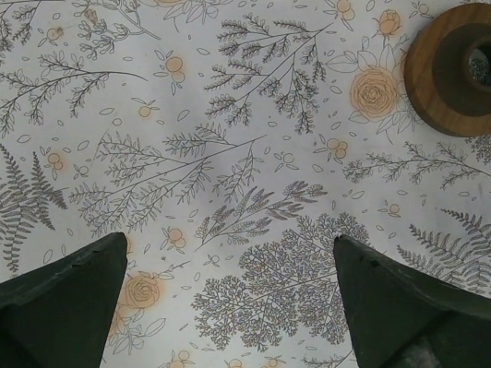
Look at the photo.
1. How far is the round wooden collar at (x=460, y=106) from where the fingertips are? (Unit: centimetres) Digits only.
22.9
